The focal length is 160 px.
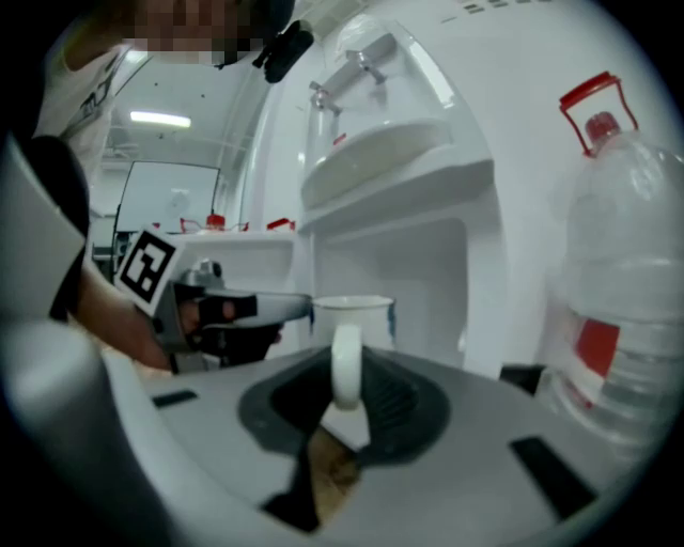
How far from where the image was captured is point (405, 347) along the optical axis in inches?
13.48

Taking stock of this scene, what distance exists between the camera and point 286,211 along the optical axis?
70.4cm

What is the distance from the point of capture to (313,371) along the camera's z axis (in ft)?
0.256

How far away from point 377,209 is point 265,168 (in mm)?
731

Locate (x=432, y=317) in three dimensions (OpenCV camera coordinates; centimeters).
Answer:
(18.0, 9.9, 30.2)

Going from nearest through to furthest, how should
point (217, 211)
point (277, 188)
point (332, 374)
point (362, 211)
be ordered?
1. point (332, 374)
2. point (362, 211)
3. point (277, 188)
4. point (217, 211)

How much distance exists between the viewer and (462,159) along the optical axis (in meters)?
0.098

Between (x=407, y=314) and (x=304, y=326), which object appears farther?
(x=407, y=314)

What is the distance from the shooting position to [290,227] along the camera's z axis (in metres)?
0.479

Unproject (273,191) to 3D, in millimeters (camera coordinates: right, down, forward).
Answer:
(-334, -363, 665)

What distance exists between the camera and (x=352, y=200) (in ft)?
0.601

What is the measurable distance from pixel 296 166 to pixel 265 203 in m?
0.283

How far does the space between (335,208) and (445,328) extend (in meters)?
0.300

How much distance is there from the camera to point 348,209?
0.666 feet

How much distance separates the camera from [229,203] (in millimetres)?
3360

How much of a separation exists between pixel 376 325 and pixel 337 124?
35.8 centimetres

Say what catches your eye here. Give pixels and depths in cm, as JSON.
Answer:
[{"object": "cup", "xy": [354, 313], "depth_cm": 11.3}]

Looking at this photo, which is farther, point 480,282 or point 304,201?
point 304,201
